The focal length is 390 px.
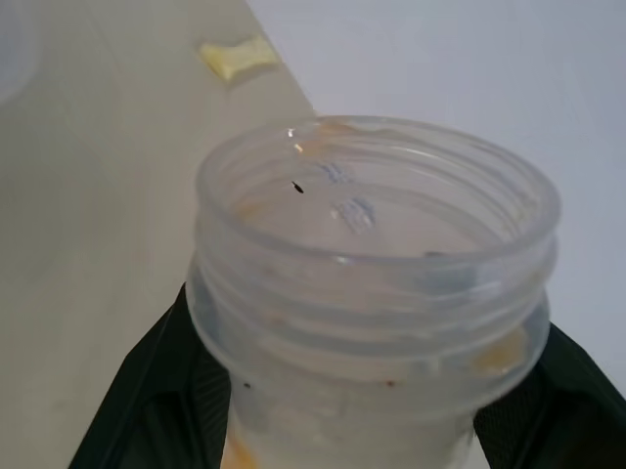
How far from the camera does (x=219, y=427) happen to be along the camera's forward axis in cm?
6.7

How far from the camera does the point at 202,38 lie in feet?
1.519

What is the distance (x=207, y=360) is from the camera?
0.063 metres

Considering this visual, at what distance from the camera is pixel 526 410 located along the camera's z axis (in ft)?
0.216

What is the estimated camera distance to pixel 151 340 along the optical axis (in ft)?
0.236

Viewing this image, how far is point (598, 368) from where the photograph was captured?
0.221 feet

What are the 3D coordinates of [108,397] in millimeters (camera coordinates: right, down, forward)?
(-34, 28, 65)

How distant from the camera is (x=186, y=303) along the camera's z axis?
73 millimetres

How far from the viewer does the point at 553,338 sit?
7.0cm
